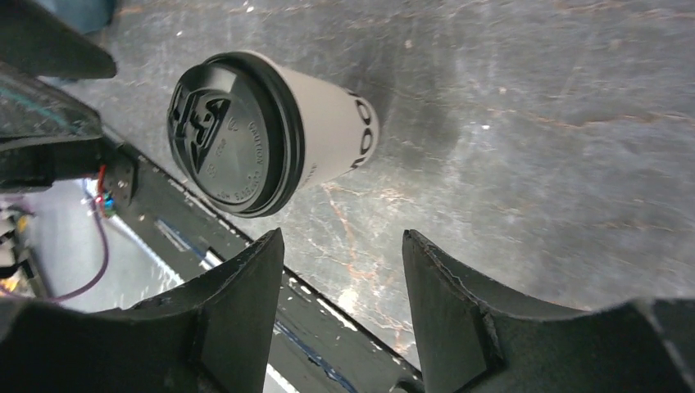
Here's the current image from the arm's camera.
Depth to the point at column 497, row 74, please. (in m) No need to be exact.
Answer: 0.22 meters from the camera.
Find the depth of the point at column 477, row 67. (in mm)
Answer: Maybe 226 millimeters.
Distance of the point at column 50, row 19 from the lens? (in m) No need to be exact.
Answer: I'd estimate 0.18 meters.
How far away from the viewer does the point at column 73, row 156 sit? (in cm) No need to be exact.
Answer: Looks like 47 centimeters.
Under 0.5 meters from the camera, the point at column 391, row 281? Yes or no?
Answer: yes
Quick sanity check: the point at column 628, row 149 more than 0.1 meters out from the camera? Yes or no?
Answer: yes
